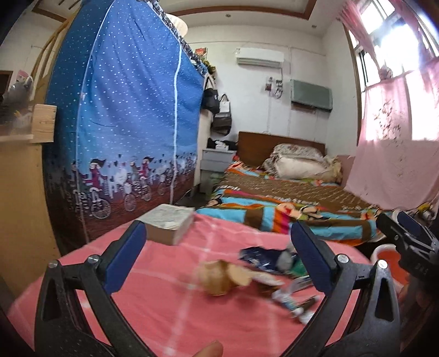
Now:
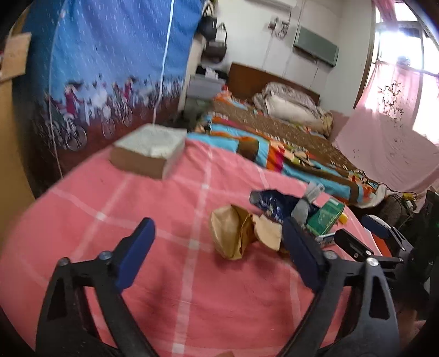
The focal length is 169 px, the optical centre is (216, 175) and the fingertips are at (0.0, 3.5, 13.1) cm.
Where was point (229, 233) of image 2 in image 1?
[216, 278]
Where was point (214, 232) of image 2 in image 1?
[203, 277]
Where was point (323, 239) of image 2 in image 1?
[304, 279]
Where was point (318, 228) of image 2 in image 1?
[301, 271]
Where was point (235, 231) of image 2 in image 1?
[221, 277]
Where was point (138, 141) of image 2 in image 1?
[153, 217]
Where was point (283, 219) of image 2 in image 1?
[268, 268]
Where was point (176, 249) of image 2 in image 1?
[178, 288]
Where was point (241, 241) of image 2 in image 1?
[224, 283]
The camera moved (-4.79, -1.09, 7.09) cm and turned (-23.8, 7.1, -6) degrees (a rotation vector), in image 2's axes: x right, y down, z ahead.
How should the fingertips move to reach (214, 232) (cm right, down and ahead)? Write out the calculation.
In image 1: (203, 277)
Lens distortion: too large to triangulate
Depth ≈ 13.4 cm
Right of the camera ≈ -0.2 cm
Down from the camera ≈ 4.7 cm
From the fingertips = (right, down, depth) − fingertips = (-0.2, 4.7, 13.4) − (0.0, 3.5, 13.1) = (-0.2, 1.2, 0.3) cm
Is that point where the fingertips would close? maybe
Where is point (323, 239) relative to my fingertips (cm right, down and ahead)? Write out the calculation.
In image 1: (304, 279)
Lens distortion: too large to triangulate
Depth ≈ 17.4 cm
Right of the camera ≈ 13.8 cm
Down from the camera ≈ 8.2 cm
From the fingertips = (right, down, depth) − fingertips = (13.8, 8.2, 17.4) − (0.0, 3.5, 13.1) = (13.8, 4.7, 4.3) cm
Is that point where the fingertips would close? no
